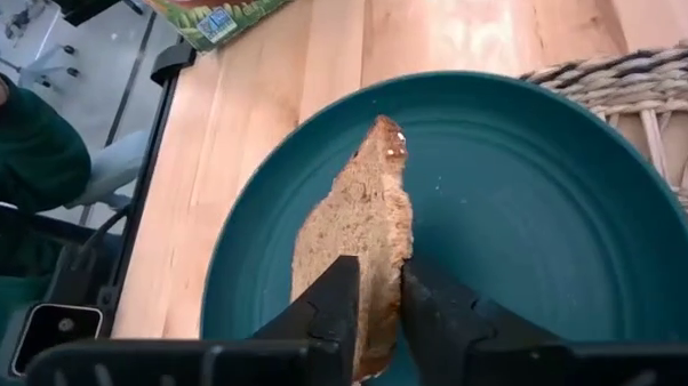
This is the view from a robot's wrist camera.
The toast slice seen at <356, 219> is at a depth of 4.5 inches.
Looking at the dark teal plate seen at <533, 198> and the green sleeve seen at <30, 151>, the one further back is the green sleeve.
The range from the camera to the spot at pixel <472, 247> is 6.2 inches.
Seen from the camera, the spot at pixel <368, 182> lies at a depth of 4.4 inches.
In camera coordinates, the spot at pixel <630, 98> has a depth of 6.0 inches.
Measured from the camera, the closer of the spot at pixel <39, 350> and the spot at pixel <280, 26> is the spot at pixel <39, 350>.
